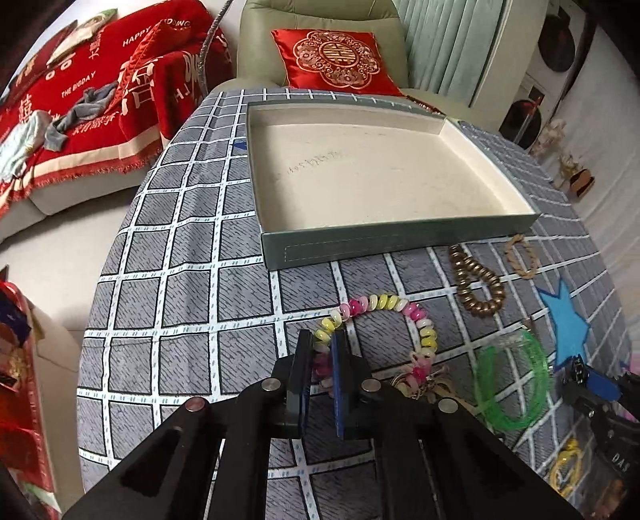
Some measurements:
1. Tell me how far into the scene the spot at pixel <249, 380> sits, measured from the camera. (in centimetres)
11.7 cm
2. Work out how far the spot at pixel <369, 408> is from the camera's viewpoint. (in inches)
2.8 in
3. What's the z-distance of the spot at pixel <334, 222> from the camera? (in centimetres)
17.7 cm
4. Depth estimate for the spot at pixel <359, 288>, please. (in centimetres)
15.3 cm
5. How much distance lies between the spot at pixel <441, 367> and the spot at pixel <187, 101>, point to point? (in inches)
33.8 in
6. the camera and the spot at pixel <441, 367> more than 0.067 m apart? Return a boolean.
true
